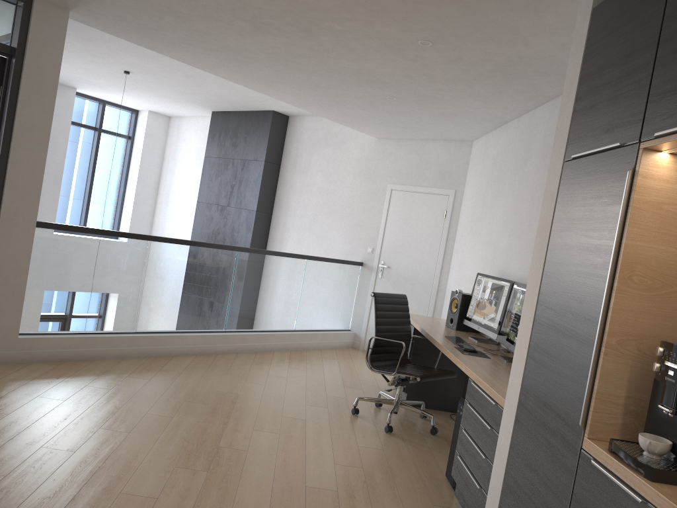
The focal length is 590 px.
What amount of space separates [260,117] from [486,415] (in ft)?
21.5

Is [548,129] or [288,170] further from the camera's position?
[288,170]

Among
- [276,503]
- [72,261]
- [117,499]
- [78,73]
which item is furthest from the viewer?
[78,73]

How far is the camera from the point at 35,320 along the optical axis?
183 inches

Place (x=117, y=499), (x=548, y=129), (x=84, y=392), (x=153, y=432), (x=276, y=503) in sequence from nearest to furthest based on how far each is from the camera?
(x=117, y=499)
(x=276, y=503)
(x=153, y=432)
(x=84, y=392)
(x=548, y=129)

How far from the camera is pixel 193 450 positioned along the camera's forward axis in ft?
11.3

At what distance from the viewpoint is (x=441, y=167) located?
6884mm

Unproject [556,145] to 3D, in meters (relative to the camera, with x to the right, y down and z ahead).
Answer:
(1.02, -0.51, 2.75)

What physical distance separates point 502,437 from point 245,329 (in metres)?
3.90

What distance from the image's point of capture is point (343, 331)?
741cm

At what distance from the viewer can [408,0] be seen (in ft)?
10.3

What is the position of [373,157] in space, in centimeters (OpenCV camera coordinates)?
(45, -125, 758)

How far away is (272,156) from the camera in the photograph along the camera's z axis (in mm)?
8595

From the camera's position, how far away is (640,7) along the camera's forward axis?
2196 mm

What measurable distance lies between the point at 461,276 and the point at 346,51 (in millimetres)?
2867

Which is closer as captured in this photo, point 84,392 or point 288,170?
point 84,392

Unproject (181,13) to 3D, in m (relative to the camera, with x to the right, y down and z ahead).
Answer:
(-1.07, -1.64, 4.01)

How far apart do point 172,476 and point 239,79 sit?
3831mm

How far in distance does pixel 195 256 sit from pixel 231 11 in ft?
8.37

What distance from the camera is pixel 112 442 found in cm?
337

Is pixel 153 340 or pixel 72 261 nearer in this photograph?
pixel 72 261

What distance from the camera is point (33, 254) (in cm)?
456

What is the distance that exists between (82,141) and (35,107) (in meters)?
6.35
